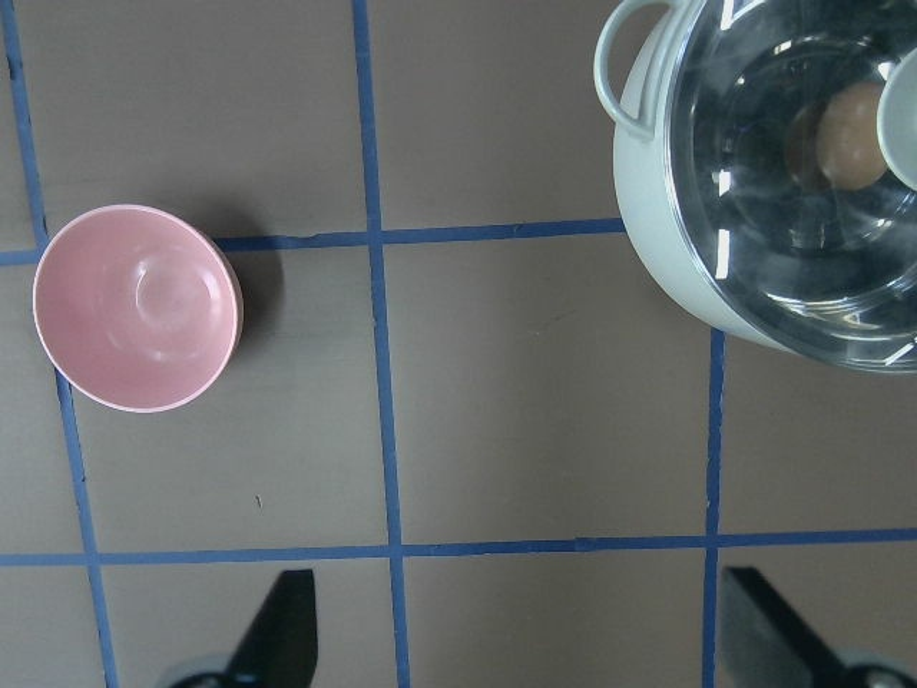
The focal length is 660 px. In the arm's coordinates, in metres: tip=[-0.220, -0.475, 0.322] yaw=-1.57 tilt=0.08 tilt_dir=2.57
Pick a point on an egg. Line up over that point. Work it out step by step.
Egg: pixel (848, 154)
Where the gripper would land: (498, 349)
Error right in the image: about 0.201 m
Error up in the image: about 0.126 m
Image right, in the arm's axes = (cos(yaw), sin(yaw)) = (cos(-1.57), sin(-1.57)) = (0.001, -1.000)
Image up, in the arm's axes = (-sin(yaw), cos(yaw)) = (1.000, 0.001)
Move = error right * image right + error up * image up = 0.201 * (0.001, -1.000) + 0.126 * (1.000, 0.001) = (0.126, -0.201) m
Goal = tip + move = (-0.220, -0.475) + (0.126, -0.201) = (-0.094, -0.676) m
Distance to move = sqrt(0.126^2 + (-0.201)^2) = 0.237 m
Lined up to begin with (within 0.02 m)? 0.237 >= 0.02, so no
